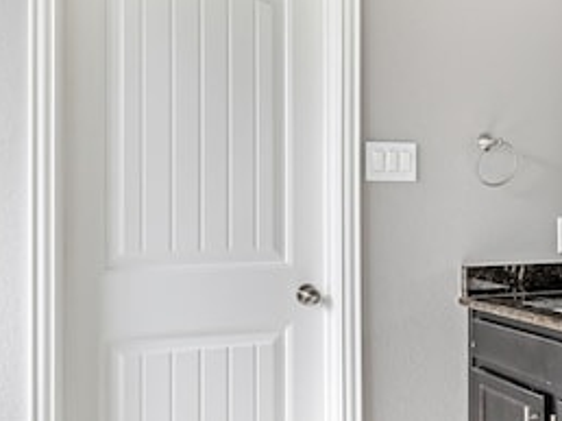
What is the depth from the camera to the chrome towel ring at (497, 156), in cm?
230.9
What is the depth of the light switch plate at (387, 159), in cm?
216.4
